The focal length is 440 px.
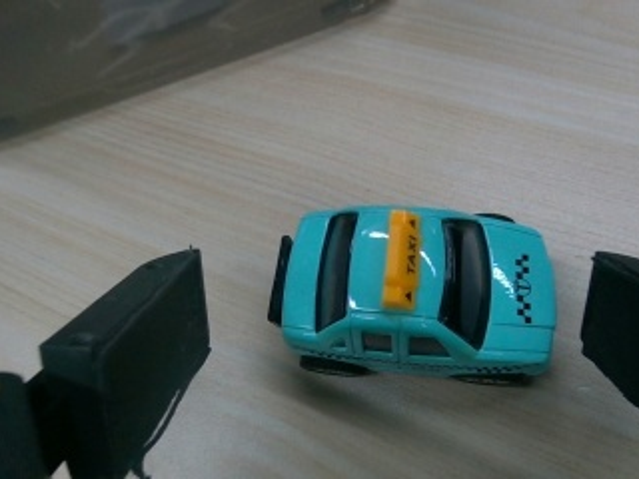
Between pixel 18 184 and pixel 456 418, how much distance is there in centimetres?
16.4

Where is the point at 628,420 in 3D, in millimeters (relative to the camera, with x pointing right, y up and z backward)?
(73, -43, -96)

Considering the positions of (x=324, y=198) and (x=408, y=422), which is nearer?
(x=408, y=422)

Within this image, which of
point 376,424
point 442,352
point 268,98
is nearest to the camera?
point 442,352

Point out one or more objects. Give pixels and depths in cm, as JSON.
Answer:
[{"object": "tabletop", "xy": [632, 120], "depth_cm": 12.6}]

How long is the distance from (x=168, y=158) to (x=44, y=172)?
0.047 meters

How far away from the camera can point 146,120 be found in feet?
0.537

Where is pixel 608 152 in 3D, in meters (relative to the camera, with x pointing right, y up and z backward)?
(0.087, 0.026, -0.124)

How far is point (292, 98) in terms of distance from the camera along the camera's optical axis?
155 mm

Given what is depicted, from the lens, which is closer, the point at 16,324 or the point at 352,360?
the point at 352,360

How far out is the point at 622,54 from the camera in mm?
136

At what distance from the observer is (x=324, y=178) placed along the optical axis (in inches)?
5.47

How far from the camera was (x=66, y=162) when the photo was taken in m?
0.162

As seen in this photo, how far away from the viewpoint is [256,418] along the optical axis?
0.373 feet

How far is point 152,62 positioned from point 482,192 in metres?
0.135

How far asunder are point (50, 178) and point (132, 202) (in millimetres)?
36

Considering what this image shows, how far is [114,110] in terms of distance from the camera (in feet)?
0.554

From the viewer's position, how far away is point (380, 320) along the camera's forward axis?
0.084 metres
